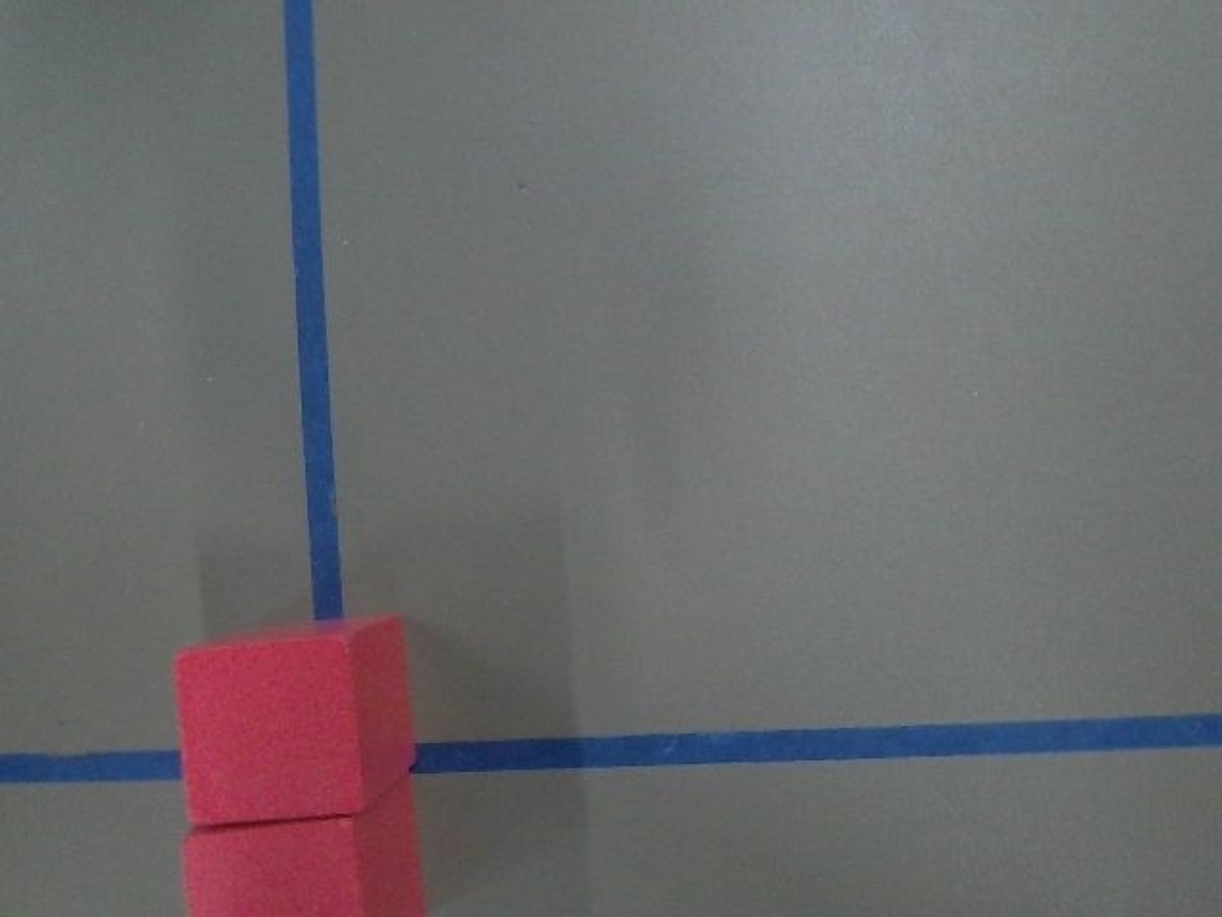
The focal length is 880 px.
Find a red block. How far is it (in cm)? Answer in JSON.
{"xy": [294, 715], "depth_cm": 24.5}
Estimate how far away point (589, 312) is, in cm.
29.3
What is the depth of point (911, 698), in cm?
27.9
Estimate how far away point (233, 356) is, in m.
0.302
